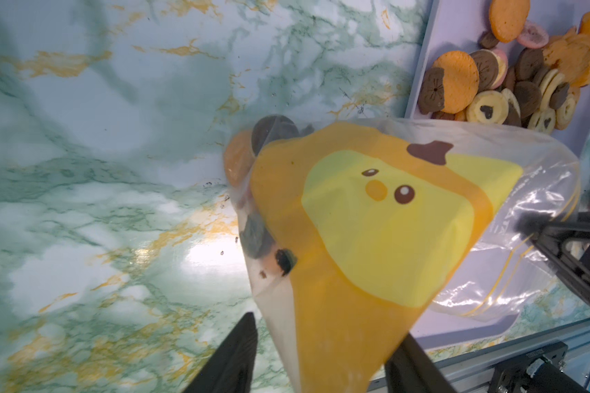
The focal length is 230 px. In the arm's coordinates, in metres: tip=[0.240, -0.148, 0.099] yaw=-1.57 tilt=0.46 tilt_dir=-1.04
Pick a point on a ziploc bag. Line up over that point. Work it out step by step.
Ziploc bag: pixel (397, 189)
Going straight down, the gripper lands at: (267, 236)
Offset right in the image ≈ 0.024 m
Offset up in the image ≈ 0.054 m
Image right, in the arm's axes = (cos(yaw), sin(yaw)) = (cos(-1.57), sin(-1.57)) = (0.001, -1.000)
Image up, in the arm's axes = (-sin(yaw), cos(yaw)) = (1.000, 0.001)
Move = offset right × image right + offset up × image up = 0.024 × (0.001, -1.000) + 0.054 × (1.000, 0.001) = (0.054, -0.024) m
Target = tip + move = (0.240, -0.148) + (0.054, -0.024) = (0.294, -0.172) m
Length of the move = √(0.054² + (-0.024)²) = 0.059 m
Lined up already (within 0.02 m)? 0.059 ≥ 0.02, so no
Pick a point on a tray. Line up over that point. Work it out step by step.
Tray: pixel (459, 22)
Going straight down, the gripper lands at: (267, 236)
Offset right in the image ≈ 0.162 m
Offset up in the image ≈ 0.154 m
Image right, in the arm's axes = (cos(yaw), sin(yaw)) = (cos(-1.57), sin(-1.57)) = (0.001, -1.000)
Image up, in the arm's axes = (-sin(yaw), cos(yaw)) = (1.000, 0.001)
Move = offset right × image right + offset up × image up = 0.162 × (0.001, -1.000) + 0.154 × (1.000, 0.001) = (0.154, -0.162) m
Target = tip + move = (0.240, -0.148) + (0.154, -0.162) = (0.394, -0.310) m
Length of the move = √(0.154² + (-0.162)²) = 0.224 m
Lined up already (within 0.02 m)? 0.224 ≥ 0.02, so no
